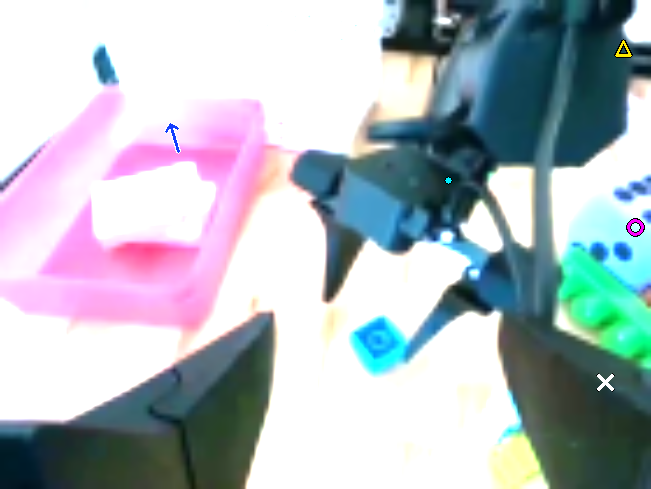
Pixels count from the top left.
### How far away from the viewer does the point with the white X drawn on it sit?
Around 2.6 inches.

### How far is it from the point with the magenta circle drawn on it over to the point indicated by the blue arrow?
Around 18.4 inches.

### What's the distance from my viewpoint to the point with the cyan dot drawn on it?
Around 9.5 inches.

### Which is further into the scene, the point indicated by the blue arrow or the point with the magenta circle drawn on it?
The point indicated by the blue arrow.

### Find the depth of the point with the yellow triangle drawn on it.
Around 6.7 inches.

